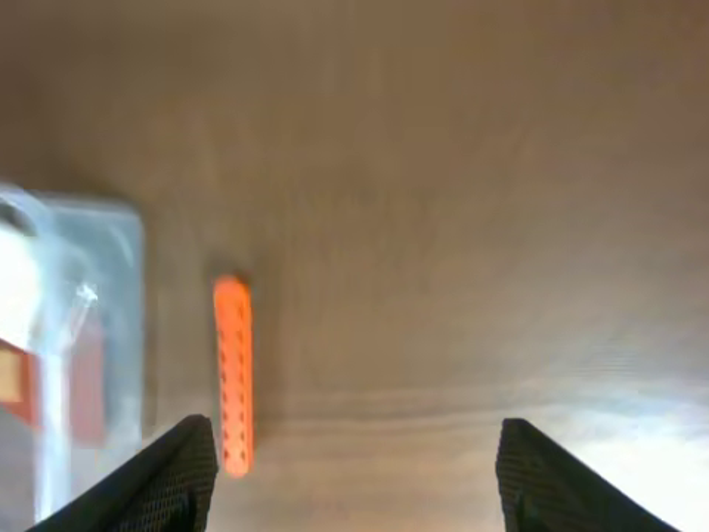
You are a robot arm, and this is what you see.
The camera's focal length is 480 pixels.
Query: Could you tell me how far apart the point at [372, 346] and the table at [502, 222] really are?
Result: 10.8 cm
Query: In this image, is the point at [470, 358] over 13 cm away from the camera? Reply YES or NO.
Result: YES
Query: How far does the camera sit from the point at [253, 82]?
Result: 28.8 cm
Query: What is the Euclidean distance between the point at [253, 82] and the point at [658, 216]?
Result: 24.7 cm
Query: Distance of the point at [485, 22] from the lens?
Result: 26.7 cm
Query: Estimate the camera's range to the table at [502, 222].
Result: 28.0 cm
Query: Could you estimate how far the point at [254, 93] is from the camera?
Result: 28.8 cm
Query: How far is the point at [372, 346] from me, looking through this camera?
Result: 29.9 cm
